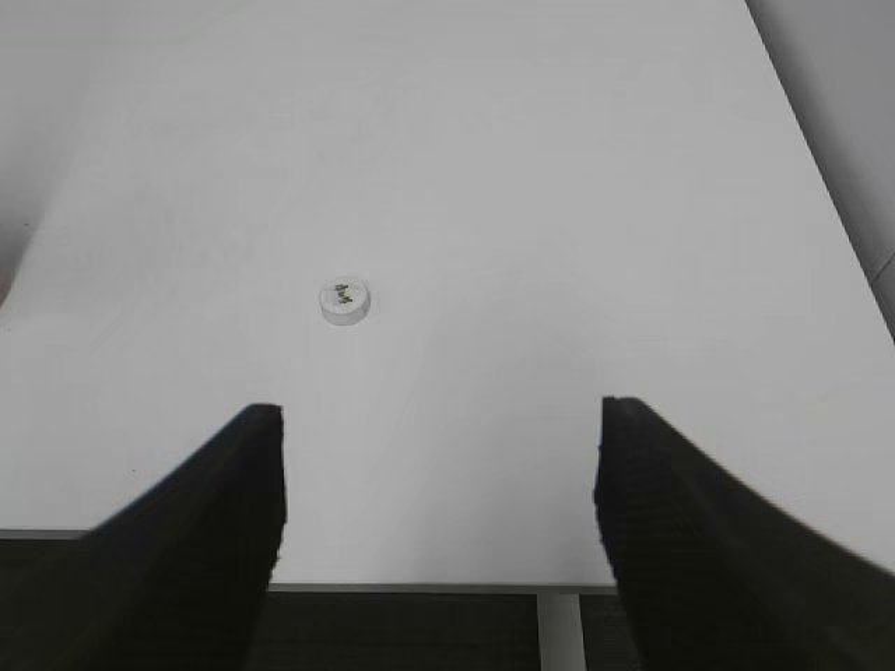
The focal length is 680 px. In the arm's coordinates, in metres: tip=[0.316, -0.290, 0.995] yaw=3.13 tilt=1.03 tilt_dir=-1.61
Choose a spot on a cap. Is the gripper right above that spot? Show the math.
Cap: at (346, 299)
Where the gripper would land: (418, 660)
Gap right in the image ≈ -0.044 m
Gap up in the image ≈ 0.192 m
Image right, in the arm's axes = (cos(yaw), sin(yaw)) = (cos(3.13), sin(3.13)) = (-1.000, 0.012)
Image up, in the arm's axes = (-sin(yaw), cos(yaw)) = (-0.012, -1.000)
Move = gap right * image right + gap up * image up = -0.044 * (-1.000, 0.012) + 0.192 * (-0.012, -1.000) = (0.042, -0.193) m
Goal = tip + move = (0.316, -0.290) + (0.042, -0.193) = (0.358, -0.483) m
Length of the move = sqrt(0.042^2 + (-0.193)^2) = 0.198 m
Lined up (within 0.02 m)? 0.198 >= 0.02, so no
